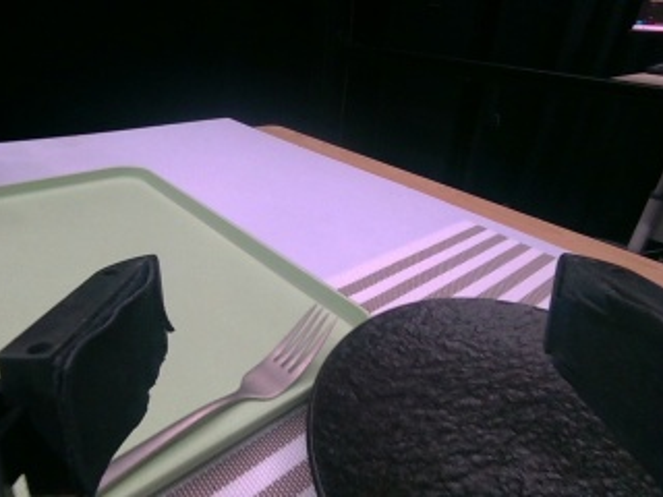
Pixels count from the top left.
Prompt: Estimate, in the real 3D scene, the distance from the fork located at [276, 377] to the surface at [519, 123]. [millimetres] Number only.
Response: 2114

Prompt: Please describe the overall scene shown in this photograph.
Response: The photograph shows a table with a pale top, on which rest a light green tray holding a fork, a striped mat, and a round, dark, textured item resembling a plate. Two dark gripper fingers enter from the left and right sides of the view. The background beyond the table is mostly black.

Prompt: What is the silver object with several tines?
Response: The silver object with several tines is a fork.

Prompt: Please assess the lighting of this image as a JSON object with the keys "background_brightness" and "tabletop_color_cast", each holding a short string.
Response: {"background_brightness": "very dark", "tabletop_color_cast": "purplish"}

